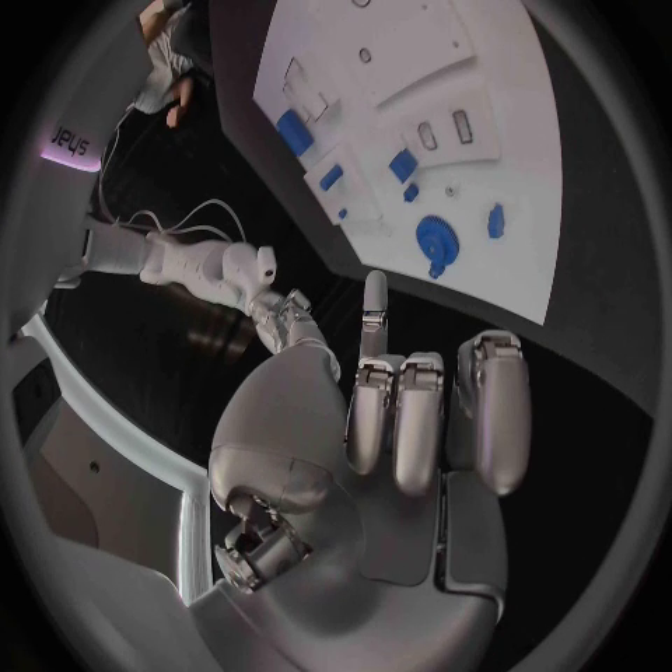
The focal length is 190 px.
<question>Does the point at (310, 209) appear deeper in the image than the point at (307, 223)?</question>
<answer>no</answer>
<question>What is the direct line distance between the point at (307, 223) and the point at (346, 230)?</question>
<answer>approximately 180 mm</answer>
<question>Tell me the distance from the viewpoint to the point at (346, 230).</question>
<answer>approximately 366 mm</answer>
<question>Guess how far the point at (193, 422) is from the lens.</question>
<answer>approximately 1041 mm</answer>
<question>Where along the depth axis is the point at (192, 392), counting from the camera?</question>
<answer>approximately 1022 mm</answer>
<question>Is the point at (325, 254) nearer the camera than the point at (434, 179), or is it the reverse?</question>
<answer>the point at (434, 179)</answer>
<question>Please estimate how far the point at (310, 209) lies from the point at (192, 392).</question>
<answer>approximately 1219 mm</answer>
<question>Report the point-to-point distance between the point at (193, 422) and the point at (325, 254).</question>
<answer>approximately 1280 mm</answer>
